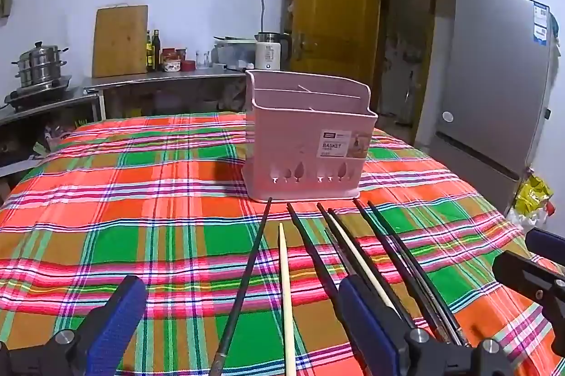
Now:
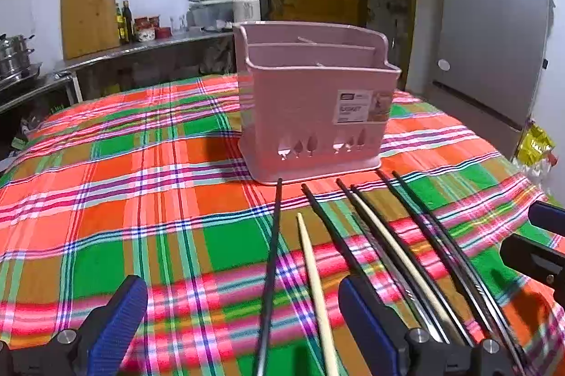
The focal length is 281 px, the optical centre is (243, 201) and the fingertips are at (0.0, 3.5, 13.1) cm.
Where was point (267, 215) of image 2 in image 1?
[255, 222]
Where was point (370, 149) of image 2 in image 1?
[349, 181]
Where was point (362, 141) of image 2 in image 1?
[342, 174]
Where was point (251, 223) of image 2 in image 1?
[242, 227]
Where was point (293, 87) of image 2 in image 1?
[286, 126]
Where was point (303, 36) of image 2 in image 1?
[301, 84]
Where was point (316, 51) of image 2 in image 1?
[309, 97]
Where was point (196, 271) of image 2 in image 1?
[194, 254]
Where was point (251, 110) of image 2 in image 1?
[253, 143]
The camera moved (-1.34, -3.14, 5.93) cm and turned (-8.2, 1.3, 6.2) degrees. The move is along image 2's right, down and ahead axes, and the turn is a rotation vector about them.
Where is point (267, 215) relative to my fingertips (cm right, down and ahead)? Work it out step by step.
Same point in image 1: (255, 222)
Lens distortion: small
With the camera's turn undone = (255, 222) rotated by (8.2, -1.3, -6.2) degrees = (249, 181)
Shift in y = 181 - 215 = -34 px
Pixels from centre = 181 - 201 = -20 px
Depth = (focal length × move down - pixels from centre × move ahead) / shift = (281 × (-3.14) - (-20) × 5.93) / (-34) = (-882.34 - (-118.6)) / (-34) = -763.74 / (-34) = 22.5 cm
Right of the camera = (x - centre x) × depth / focal length = (267 - 243) × 22.5 / 281 = 1.9 cm
Down from the camera = (y - centre y) × depth / focal length = (215 - 201) × 22.5 / 281 = 1.1 cm
From the fingertips = (right, down, depth) - fingertips = (1.9, 1.1, 22.5) - (0.0, 3.5, 13.1) = (1.9, -2.4, 9.4) cm
Between the fingers? no
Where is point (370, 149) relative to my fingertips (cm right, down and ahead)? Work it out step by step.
Same point in image 1: (349, 181)
Lens distortion: too large to triangulate
Depth by eye ≈ 26.8 cm
Right of the camera ≈ 13.1 cm
Down from the camera ≈ -5.4 cm
From the fingertips = (right, down, depth) - fingertips = (13.1, -5.4, 26.8) - (0.0, 3.5, 13.1) = (13.1, -8.9, 13.7) cm
Between the fingers? no
